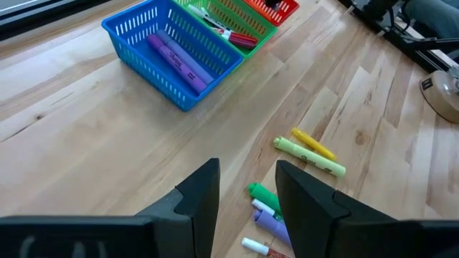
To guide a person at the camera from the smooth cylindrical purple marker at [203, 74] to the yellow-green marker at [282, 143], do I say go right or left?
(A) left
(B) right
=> B
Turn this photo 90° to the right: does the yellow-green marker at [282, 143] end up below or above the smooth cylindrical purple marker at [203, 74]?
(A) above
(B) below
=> B
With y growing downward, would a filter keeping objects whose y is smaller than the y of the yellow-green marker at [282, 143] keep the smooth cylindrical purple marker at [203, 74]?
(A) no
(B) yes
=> B
